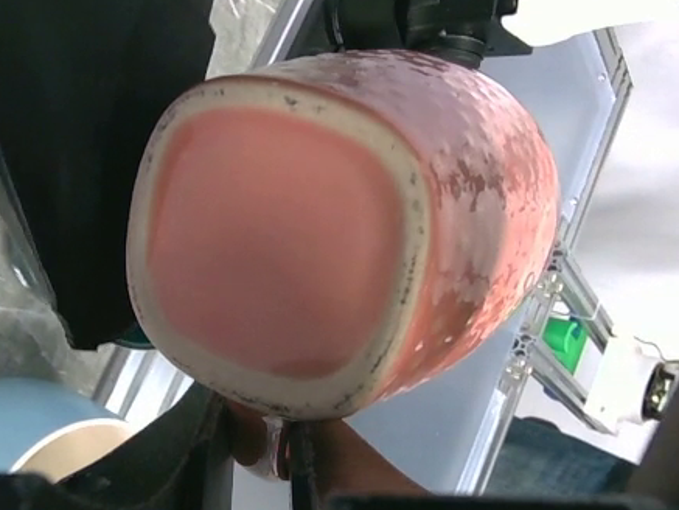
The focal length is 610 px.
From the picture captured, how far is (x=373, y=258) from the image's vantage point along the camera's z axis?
0.07 metres

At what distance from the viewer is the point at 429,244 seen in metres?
0.07

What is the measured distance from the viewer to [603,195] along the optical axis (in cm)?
130.1

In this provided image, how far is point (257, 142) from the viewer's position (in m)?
0.08

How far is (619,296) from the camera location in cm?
158.2

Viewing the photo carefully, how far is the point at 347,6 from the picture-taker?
1.416ft

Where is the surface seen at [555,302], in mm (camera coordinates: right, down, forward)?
(292, 66, 845)

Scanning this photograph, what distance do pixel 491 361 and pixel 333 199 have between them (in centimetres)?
71.0

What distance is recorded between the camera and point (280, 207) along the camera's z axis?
0.250ft

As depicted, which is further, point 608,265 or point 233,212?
point 608,265

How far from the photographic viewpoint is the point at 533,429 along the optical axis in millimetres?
1006

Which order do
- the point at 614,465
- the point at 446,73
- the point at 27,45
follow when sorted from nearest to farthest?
the point at 27,45, the point at 446,73, the point at 614,465

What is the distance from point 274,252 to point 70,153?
3.2 centimetres

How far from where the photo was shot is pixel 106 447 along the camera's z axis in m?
0.27

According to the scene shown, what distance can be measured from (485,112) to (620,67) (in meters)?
0.91

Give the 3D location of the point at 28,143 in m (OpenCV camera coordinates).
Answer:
(-0.040, -0.014, 0.075)

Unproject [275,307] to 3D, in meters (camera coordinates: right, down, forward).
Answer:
(-0.008, 0.007, 0.078)

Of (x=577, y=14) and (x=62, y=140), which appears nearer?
(x=62, y=140)

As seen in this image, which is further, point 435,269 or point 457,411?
point 457,411

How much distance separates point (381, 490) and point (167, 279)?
40 millimetres

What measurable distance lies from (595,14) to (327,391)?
31.4 cm

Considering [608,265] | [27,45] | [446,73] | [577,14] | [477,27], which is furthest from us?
[608,265]

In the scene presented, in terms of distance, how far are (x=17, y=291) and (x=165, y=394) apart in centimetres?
12.2
